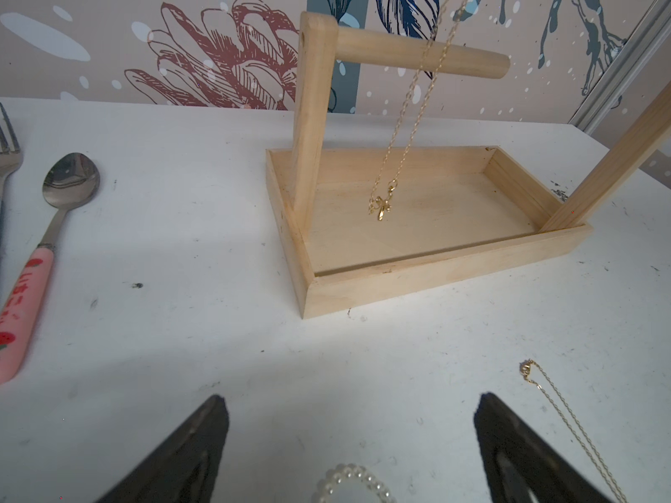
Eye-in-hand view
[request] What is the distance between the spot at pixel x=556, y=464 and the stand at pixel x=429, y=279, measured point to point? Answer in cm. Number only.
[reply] 16.4
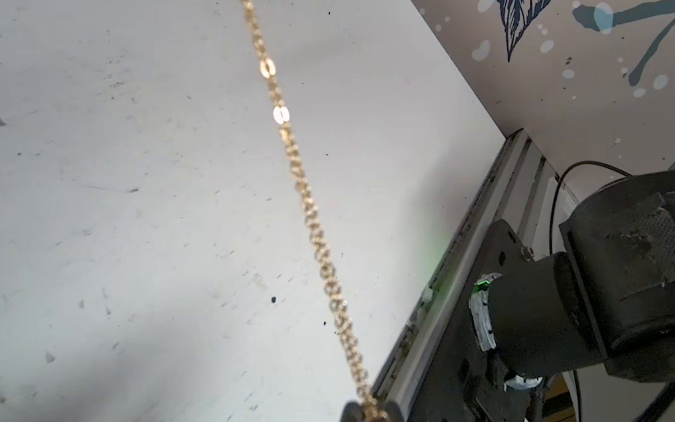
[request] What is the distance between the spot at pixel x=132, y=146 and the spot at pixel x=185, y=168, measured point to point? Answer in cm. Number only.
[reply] 2.3
